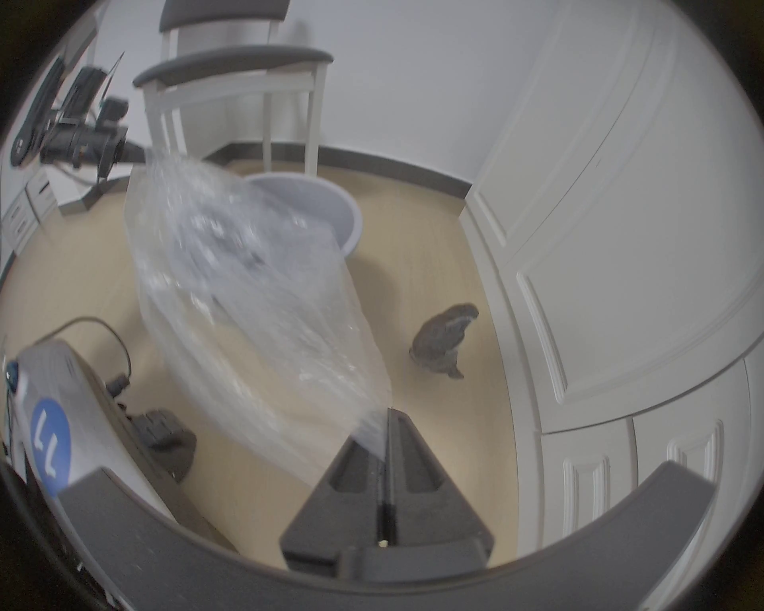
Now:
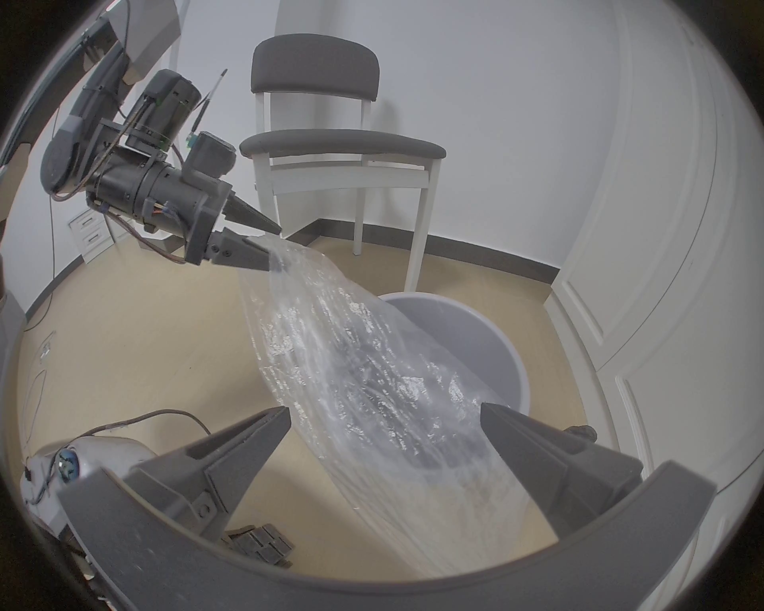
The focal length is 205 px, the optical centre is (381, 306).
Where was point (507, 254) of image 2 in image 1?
[424, 169]
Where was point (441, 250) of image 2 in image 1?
[357, 164]
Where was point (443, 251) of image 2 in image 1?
[358, 166]
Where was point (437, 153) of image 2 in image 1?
[321, 56]
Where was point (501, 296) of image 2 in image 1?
[413, 207]
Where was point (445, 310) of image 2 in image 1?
[304, 185]
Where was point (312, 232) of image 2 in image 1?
[225, 156]
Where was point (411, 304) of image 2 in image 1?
[273, 183]
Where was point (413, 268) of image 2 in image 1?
[309, 172]
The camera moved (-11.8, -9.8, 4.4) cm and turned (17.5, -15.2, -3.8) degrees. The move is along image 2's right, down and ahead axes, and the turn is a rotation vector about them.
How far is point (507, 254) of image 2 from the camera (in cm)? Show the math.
In image 1: (424, 169)
Lens distortion: too large to triangulate
Depth ~ 82.7 cm
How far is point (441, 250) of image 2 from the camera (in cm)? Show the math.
In image 1: (357, 164)
Lens distortion: too large to triangulate
Depth ~ 90.2 cm
